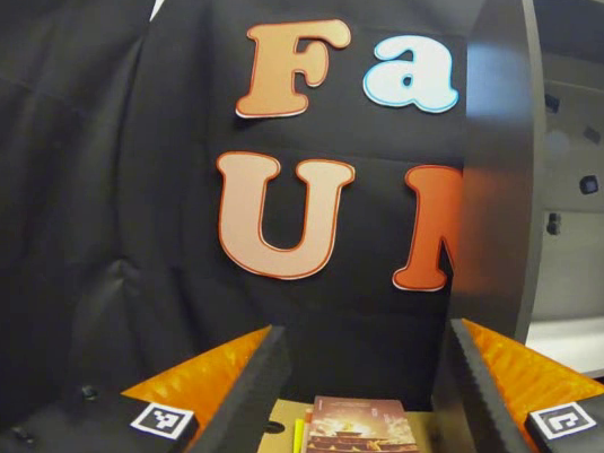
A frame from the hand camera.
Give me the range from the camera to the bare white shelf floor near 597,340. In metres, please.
Close to 0.389 m.

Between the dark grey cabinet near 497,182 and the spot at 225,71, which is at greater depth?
The spot at 225,71, it's more distant.

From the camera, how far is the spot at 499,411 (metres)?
Roughly 0.081 m.

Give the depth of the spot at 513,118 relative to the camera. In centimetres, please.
It's roughly 34.8 cm from the lens.

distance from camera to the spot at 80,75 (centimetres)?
Looks like 65.0 cm.

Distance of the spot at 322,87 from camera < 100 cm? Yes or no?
Yes

